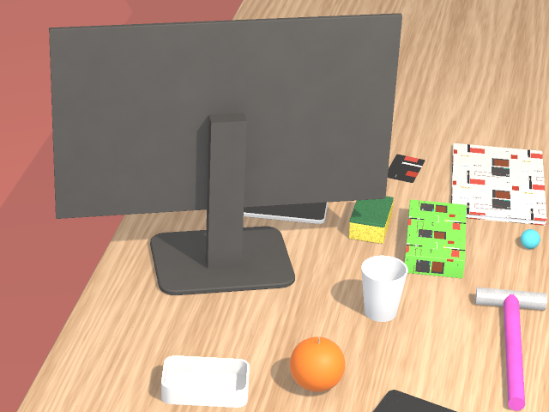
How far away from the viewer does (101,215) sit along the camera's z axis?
256.2 cm

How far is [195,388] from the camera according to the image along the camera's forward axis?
7.660 feet

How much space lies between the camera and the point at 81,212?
2553mm

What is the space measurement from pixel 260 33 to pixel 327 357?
494 millimetres

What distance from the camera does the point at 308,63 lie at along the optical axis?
8.145ft

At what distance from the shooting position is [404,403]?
2.358m

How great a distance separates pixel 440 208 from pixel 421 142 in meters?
0.285

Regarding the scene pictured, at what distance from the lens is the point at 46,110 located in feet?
15.372

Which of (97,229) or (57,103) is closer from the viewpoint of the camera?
(57,103)

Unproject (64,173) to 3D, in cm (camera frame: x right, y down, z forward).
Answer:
(-32.3, -5.0, 251.0)

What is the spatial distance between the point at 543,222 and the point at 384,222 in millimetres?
290

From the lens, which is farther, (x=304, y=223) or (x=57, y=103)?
(x=304, y=223)

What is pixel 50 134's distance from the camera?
14.997ft

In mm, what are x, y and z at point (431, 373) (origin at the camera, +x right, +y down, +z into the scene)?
(235, 250, 2433)

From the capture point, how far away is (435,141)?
3.020 meters

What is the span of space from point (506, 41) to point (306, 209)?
80.7cm

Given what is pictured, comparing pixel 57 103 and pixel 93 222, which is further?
pixel 93 222
